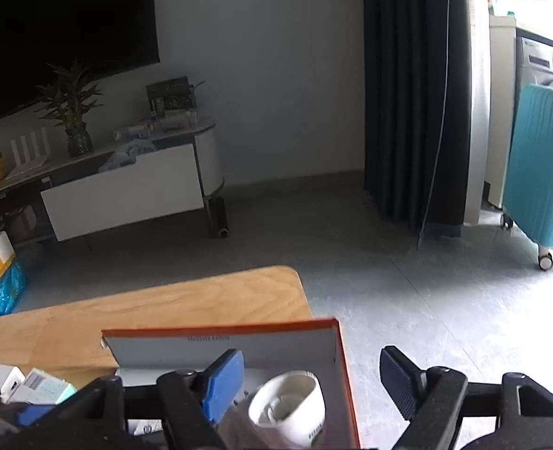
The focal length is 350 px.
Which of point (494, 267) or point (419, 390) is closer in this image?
point (419, 390)

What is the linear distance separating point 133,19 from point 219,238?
949 mm

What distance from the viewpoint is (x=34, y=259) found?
4.364 ft

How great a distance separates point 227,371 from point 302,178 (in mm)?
1463

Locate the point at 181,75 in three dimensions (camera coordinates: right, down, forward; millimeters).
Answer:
(-389, -609, 1280)

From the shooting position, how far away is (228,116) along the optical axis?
1.384m

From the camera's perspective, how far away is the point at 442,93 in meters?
0.858

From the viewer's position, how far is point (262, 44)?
126.4 cm

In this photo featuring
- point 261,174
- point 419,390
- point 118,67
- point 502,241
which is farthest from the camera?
point 261,174

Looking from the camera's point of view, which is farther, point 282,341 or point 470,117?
point 470,117

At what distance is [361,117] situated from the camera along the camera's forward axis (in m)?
1.430

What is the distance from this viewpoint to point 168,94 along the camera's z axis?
1.263 m

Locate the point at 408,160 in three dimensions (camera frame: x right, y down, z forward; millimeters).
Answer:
(434, -226, 1101)

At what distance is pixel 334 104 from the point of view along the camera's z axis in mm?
1400

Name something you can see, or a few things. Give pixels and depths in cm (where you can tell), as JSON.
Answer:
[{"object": "dark curtain", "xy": [406, 84], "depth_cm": 100.1}, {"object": "white plug", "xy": [289, 405]}, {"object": "teal suitcase", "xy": [551, 177], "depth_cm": 80.9}, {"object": "TV cabinet", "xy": [122, 187], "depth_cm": 104.0}]

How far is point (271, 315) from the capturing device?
1.126 feet

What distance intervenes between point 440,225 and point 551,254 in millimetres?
412

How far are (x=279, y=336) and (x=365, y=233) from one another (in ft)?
3.243
